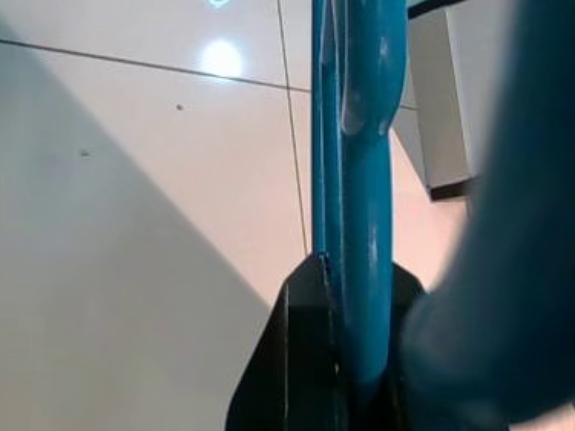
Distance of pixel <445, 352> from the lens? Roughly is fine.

Around 3 inches.

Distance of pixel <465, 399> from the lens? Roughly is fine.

Around 3 inches.

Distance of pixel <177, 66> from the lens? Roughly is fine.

Around 33 inches.

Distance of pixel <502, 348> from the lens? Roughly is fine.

Around 3 inches.

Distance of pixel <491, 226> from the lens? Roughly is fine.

Around 3 inches.

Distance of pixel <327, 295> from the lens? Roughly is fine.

Around 3 inches.

